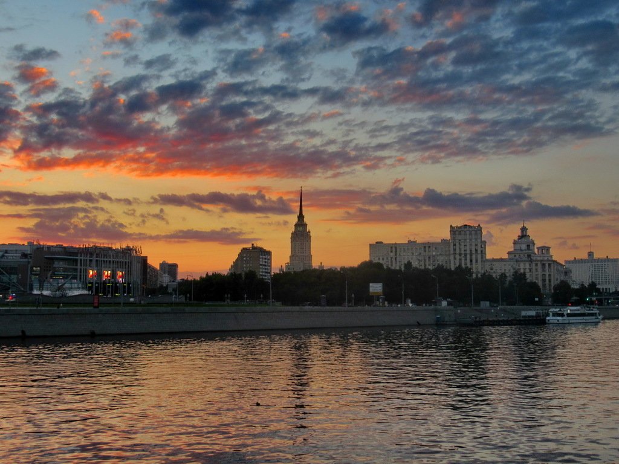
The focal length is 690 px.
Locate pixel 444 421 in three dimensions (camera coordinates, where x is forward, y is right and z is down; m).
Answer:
(36.66, 7.20, 10.09)

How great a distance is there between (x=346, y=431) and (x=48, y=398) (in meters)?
20.7

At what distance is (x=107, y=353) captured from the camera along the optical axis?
7369 cm

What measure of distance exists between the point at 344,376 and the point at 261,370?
754 centimetres

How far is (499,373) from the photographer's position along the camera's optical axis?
2292 inches

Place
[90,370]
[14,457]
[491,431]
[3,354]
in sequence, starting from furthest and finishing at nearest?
[3,354]
[90,370]
[491,431]
[14,457]

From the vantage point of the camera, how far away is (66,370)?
191ft

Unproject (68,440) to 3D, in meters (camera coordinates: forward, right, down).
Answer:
(32.22, -11.28, 9.75)

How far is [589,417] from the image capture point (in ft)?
124

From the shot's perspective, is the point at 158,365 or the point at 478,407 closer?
the point at 478,407

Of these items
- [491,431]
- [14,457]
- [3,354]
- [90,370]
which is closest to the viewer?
[14,457]

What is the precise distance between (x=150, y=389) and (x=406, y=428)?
20272 millimetres

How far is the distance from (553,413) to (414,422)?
8658 millimetres

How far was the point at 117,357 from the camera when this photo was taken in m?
69.6

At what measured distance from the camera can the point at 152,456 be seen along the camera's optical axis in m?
29.2

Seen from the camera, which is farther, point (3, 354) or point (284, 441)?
point (3, 354)

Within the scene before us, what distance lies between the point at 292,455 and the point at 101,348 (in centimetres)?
5600

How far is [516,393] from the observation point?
46.6m

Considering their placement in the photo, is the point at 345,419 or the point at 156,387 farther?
the point at 156,387

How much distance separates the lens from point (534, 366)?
2520 inches

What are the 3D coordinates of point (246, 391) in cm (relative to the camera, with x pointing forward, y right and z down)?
(4672, -425, 1081)

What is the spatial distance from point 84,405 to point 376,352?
42731 millimetres

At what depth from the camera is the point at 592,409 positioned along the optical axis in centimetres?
4041
